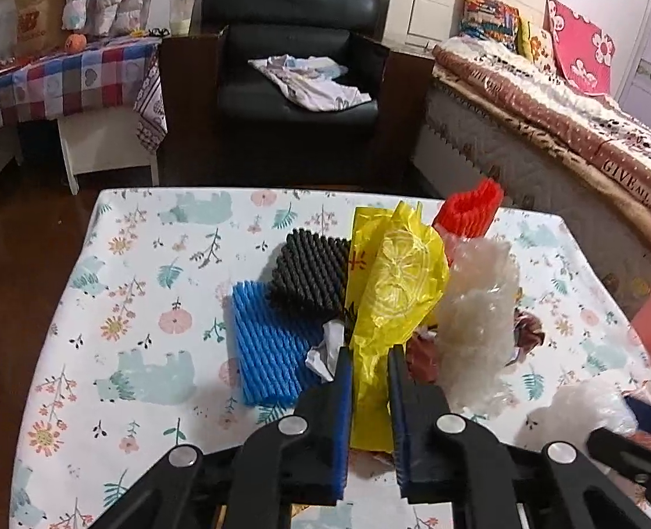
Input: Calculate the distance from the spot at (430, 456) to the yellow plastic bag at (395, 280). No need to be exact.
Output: Approximately 7 cm
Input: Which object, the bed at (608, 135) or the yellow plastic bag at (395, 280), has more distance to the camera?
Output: The bed
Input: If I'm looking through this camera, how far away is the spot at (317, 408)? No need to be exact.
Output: Approximately 9 cm
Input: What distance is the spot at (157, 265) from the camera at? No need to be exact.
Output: Approximately 25 cm
